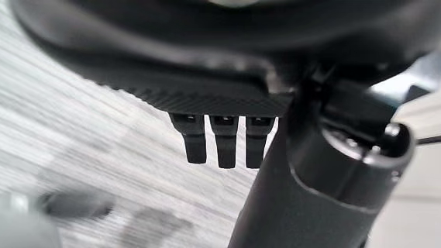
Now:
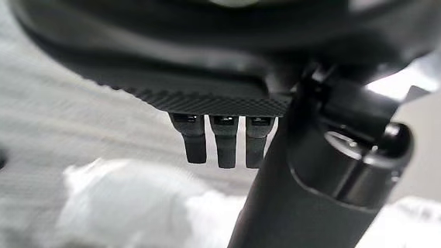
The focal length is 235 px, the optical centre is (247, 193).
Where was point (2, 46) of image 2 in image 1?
[151, 119]
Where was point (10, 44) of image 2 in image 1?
[156, 119]
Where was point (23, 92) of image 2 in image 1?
[153, 156]
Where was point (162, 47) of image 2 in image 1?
on the gripper
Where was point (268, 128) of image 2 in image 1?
on the gripper
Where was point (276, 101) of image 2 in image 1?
on the gripper
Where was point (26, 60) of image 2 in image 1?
[164, 132]
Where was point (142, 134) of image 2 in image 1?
[230, 204]
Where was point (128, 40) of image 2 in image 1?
on the gripper
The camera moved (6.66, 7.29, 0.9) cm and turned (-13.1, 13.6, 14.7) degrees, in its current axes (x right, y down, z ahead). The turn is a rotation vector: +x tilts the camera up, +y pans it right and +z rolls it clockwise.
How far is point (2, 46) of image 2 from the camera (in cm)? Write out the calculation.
Same point in image 1: (151, 119)
Lens distortion: too large to triangulate
Depth ≈ 46.7 cm
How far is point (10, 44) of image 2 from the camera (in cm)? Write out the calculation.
Same point in image 1: (156, 119)
Lens distortion: too large to triangulate
Depth ≈ 47.5 cm
